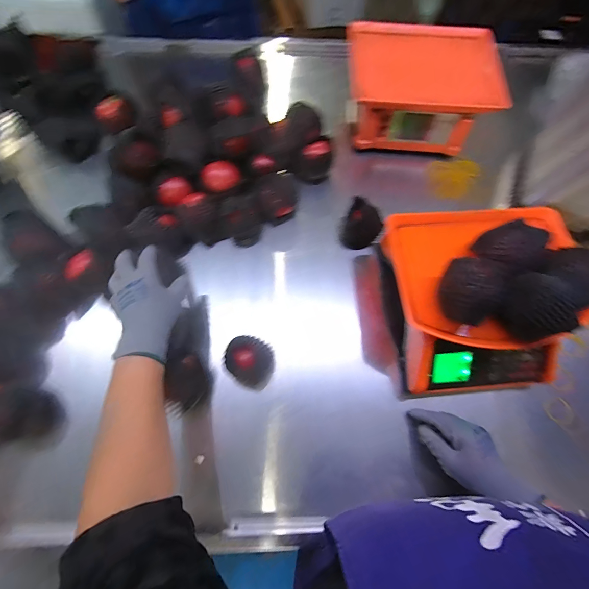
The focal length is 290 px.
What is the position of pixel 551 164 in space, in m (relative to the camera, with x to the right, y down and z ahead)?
(0.507, -0.256, 0.568)

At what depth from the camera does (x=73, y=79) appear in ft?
2.218

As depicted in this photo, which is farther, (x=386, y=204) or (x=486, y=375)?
(x=386, y=204)

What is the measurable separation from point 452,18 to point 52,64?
170.2 cm

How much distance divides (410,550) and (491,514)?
7.8 cm

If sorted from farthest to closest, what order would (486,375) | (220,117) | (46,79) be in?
(46,79)
(220,117)
(486,375)

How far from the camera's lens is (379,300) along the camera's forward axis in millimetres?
614

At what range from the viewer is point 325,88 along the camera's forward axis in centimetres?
79.7

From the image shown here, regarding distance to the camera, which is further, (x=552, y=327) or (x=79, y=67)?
(x=79, y=67)

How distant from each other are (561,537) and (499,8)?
6.003ft

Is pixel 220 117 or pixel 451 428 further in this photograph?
pixel 220 117

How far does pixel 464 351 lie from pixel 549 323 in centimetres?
12.7

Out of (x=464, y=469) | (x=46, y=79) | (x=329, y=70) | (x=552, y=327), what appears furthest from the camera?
(x=329, y=70)

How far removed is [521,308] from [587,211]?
41.2 centimetres

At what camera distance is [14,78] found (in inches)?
24.12

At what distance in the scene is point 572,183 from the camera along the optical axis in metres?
0.569

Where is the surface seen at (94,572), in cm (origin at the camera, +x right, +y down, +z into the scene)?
(-14.7, 20.4, 21.1)

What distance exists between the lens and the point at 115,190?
0.544m

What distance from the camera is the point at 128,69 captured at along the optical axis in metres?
0.762

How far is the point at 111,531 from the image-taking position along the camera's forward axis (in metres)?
0.237

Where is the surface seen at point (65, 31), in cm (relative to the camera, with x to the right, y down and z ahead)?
(-62.7, -72.0, 79.1)

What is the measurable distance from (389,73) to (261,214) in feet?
1.720

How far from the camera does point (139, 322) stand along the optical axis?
1.268ft
